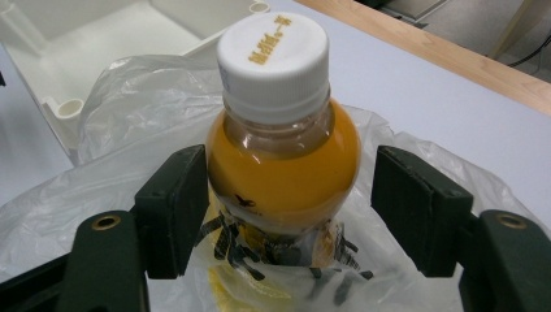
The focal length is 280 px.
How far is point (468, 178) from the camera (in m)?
0.228
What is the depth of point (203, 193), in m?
0.093
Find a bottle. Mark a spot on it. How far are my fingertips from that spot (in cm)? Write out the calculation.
Where the fingertips would meet: pixel (297, 172), depth: about 11.2 cm
Bottle: pixel (283, 142), depth: about 7.6 cm
Forward = object depth - fingertip depth = 7.6 - 11.2 = -3.6 cm
Right of the fingertips: about -0.6 cm
Down from the fingertips: about -1.0 cm
Total distance = sqrt(forward^2 + right^2 + down^2) = sqrt((-3.6)^2 + (-0.6)^2 + (-1.0)^2) = 3.8 cm
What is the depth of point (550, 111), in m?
0.288
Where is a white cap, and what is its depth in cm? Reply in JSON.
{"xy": [293, 66], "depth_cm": 6.1}
